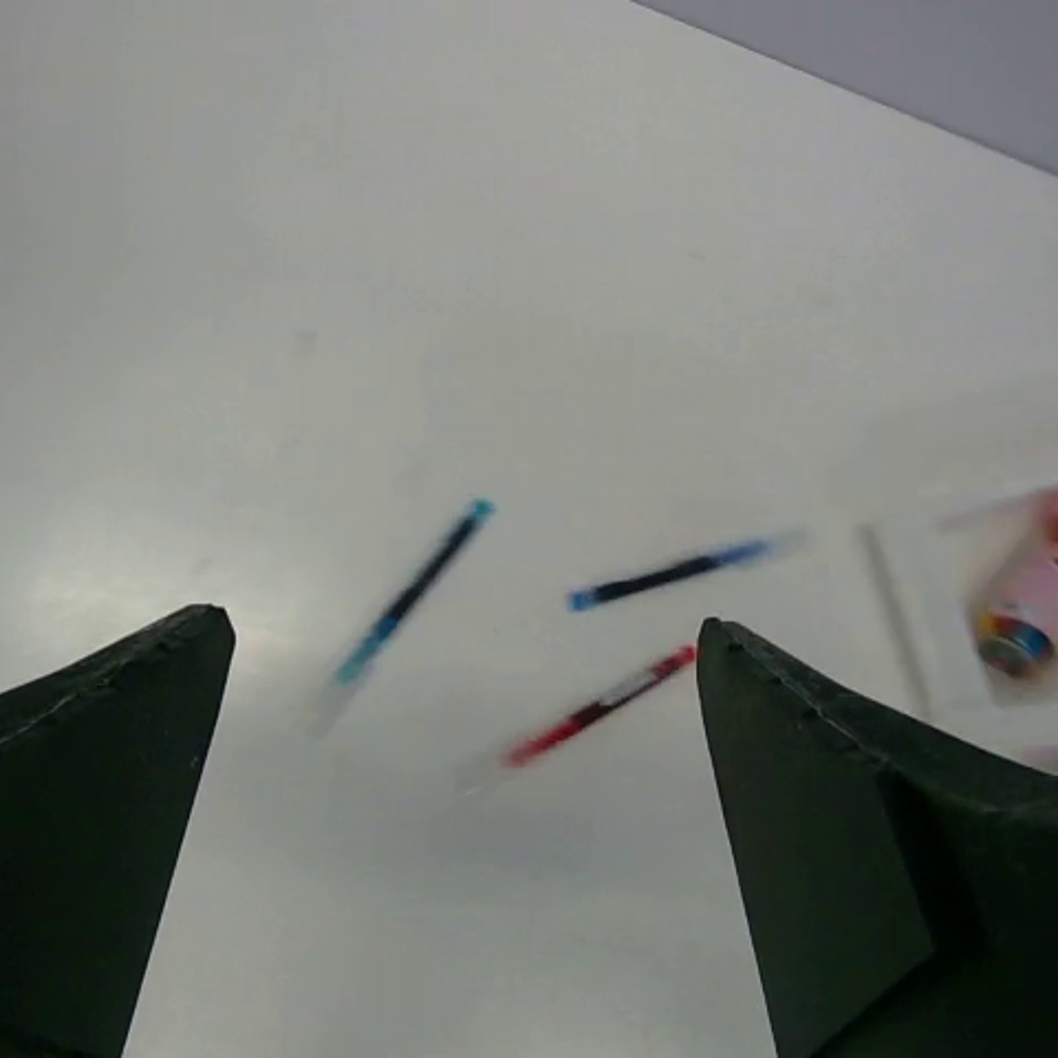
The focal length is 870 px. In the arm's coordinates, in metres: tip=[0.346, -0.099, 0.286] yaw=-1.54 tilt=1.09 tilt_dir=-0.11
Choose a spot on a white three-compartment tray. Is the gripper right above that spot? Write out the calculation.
White three-compartment tray: at (1001, 710)
Spot straight below the gripper: (337, 679)
Error right in the picture ≈ 0.324 m
Error up in the picture ≈ -0.014 m
Picture right, in the arm's axes = (cos(yaw), sin(yaw)) = (cos(-1.54), sin(-1.54)) = (0.031, -1.000)
Picture up, in the arm's axes = (-sin(yaw), cos(yaw)) = (1.000, 0.031)
Move = error right × picture right + error up × picture up = 0.324 × (0.031, -1.000) + (-0.014) × (1.000, 0.031) = (-0.004, -0.324) m
Goal = tip + move = (0.346, -0.099) + (-0.004, -0.324) = (0.342, -0.423) m
Length of the move = √((-0.004)² + (-0.324)²) = 0.324 m
Lined up (within 0.02 m)? 0.324 ≥ 0.02, so no
